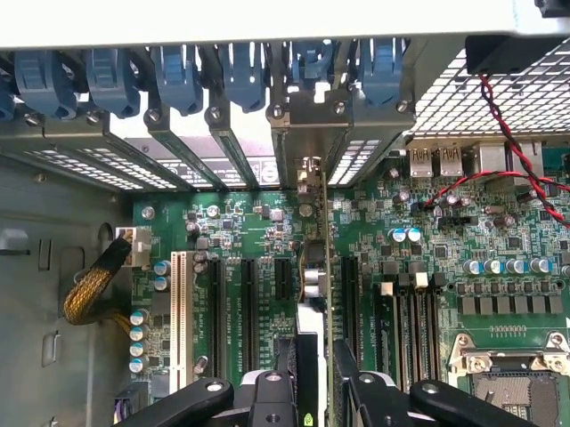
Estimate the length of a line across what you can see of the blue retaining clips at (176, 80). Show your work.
Real size ≈ 1.2 cm
Endpoints: (158, 84), (197, 76)
Size in the image = √((197 − 158)² + (84 − 76)²) = 40 px
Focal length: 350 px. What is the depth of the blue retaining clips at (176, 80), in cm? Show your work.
Distance from the camera = focal length × real size / size in the image = 350 × 1.2 / 40 = 10.5 cm
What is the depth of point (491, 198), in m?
0.220
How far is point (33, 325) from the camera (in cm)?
14.7
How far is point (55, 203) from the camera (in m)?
0.163
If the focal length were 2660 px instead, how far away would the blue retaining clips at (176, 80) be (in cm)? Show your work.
Distance from the camera = focal length × real size / size in the image = 2660 × 1.2 / 40 = 79.8 cm
